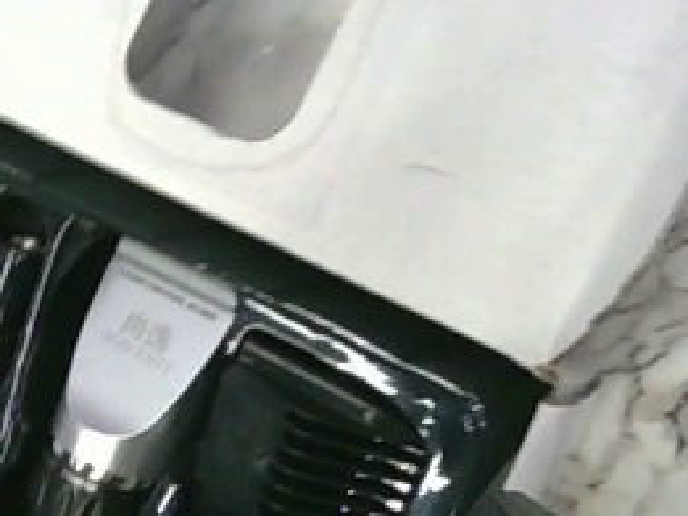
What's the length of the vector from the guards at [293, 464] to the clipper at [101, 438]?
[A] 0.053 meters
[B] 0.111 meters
A
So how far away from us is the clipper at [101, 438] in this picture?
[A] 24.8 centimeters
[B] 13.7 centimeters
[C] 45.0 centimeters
A
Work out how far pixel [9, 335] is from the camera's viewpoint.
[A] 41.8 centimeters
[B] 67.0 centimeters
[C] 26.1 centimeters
C
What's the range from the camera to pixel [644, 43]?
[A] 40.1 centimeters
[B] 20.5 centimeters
B
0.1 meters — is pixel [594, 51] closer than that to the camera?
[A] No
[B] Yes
A
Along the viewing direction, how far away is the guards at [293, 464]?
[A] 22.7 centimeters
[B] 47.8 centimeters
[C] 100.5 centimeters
A
